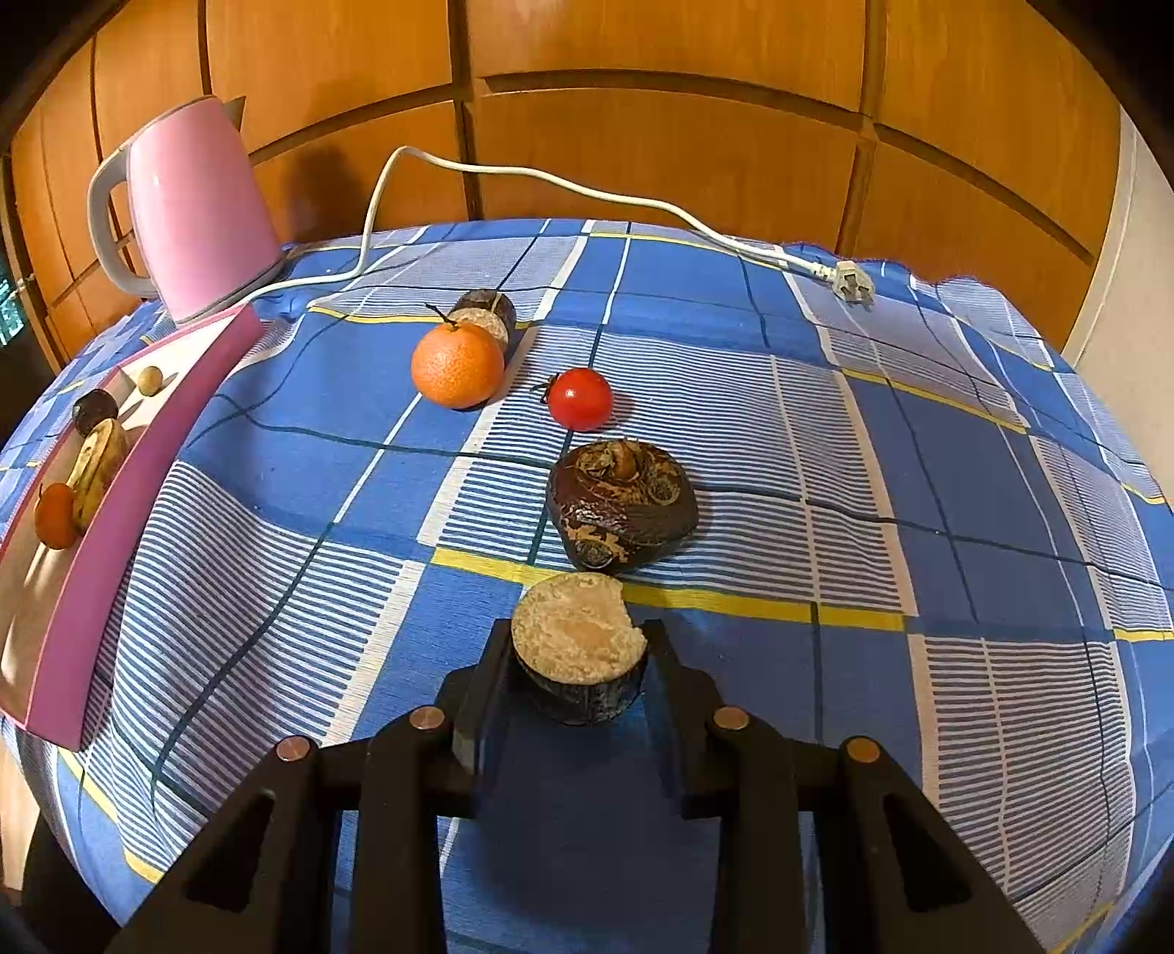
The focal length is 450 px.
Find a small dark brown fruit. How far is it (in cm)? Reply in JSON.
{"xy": [621, 505], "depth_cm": 12.9}
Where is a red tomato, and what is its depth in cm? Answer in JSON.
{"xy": [577, 395], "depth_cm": 17.1}
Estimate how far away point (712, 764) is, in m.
0.07
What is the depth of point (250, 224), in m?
0.28
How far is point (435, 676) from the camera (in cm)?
11.8
